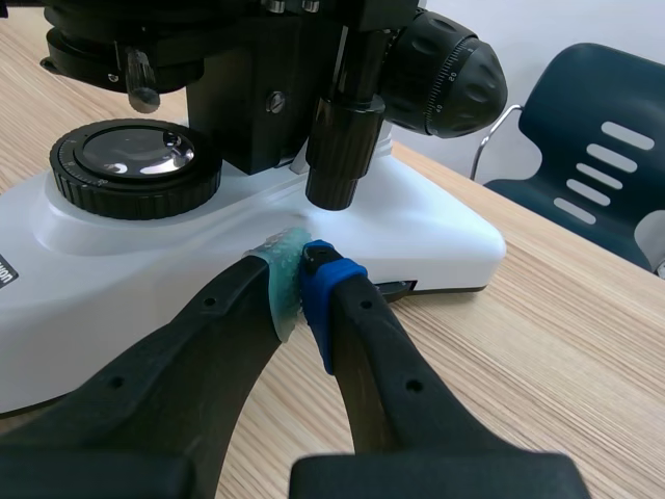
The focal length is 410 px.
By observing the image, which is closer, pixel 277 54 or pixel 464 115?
pixel 277 54

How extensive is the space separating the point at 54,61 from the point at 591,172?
42.81 inches

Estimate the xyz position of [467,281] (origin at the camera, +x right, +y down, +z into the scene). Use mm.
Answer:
(80, 21, 254)

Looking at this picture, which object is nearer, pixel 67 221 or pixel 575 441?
pixel 67 221

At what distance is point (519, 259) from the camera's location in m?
0.317

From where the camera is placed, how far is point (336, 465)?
0.134 ft

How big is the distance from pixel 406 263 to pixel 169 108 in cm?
29.2

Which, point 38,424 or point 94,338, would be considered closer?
point 38,424

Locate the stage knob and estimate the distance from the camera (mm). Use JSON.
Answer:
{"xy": [338, 146], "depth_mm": 152}

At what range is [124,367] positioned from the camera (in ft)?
0.198

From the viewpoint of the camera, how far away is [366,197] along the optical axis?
0.227m

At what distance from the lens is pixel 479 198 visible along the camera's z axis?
38.1 centimetres

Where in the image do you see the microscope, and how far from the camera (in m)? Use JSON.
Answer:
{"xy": [416, 239], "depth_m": 0.227}

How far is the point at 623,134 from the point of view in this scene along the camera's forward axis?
34.46 inches

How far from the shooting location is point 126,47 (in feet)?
0.384

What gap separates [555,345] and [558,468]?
0.243 metres

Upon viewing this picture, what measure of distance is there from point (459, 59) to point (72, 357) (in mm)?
196

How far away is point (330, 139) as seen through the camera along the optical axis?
15.2 cm

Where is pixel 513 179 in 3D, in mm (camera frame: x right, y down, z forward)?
(469, -183, 1087)
